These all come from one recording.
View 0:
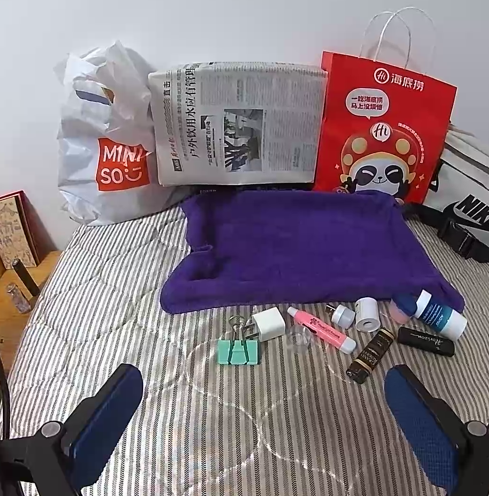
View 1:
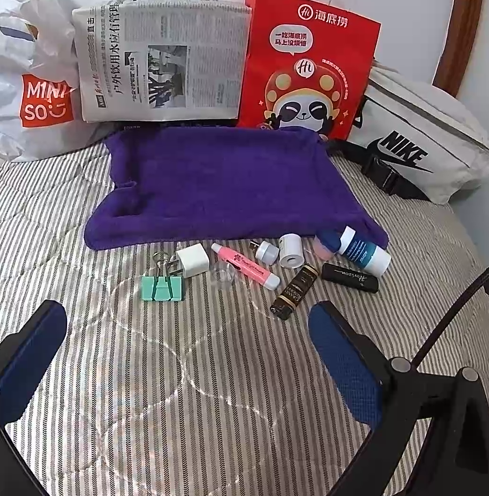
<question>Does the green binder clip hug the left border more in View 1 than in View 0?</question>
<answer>yes</answer>
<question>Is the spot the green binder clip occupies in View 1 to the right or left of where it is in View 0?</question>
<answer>left</answer>
